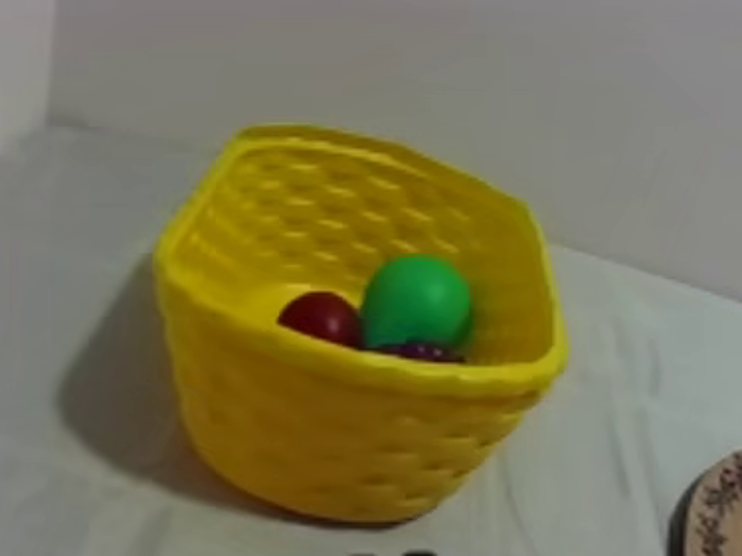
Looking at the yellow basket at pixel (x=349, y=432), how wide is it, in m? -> Approximately 0.164 m.
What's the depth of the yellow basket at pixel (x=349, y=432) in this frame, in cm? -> Maybe 29.9 cm.
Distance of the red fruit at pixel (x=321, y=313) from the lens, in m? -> 0.408 m from the camera.
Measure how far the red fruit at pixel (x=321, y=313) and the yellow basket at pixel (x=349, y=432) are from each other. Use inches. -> Approximately 4.9 in.
